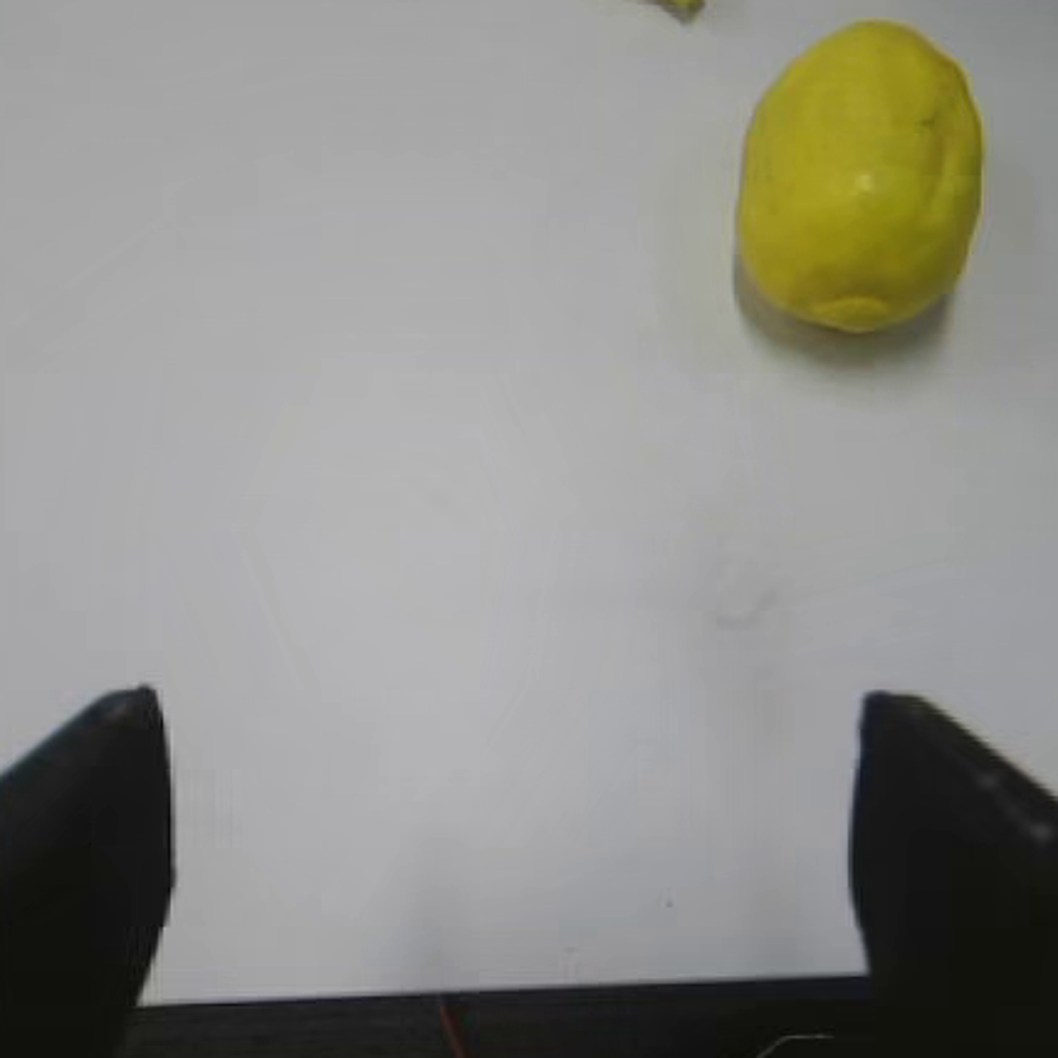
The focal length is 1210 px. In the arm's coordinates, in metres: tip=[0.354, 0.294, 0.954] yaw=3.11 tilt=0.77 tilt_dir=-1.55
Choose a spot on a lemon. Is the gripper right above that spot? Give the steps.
Lemon: at (866, 139)
Spot straight below the gripper: (535, 910)
Gap right in the picture ≈ 0.085 m
Gap up in the picture ≈ 0.181 m
Picture right, in the arm's axes = (cos(yaw), sin(yaw)) = (cos(3.11), sin(3.11)) = (-1.000, 0.032)
Picture up, in the arm's axes = (-sin(yaw), cos(yaw)) = (-0.032, -1.000)
Move = gap right · picture right + gap up · picture up = 0.085 · (-1.000, 0.032) + 0.181 · (-0.032, -1.000) = (-0.091, -0.178) m
Goal = tip + move = (0.354, 0.294) + (-0.091, -0.178) = (0.263, 0.116) m
Distance to move = √((-0.091)² + (-0.178)²) = 0.200 m
Lined up (within 0.02 m)? 0.200 ≥ 0.02, so no
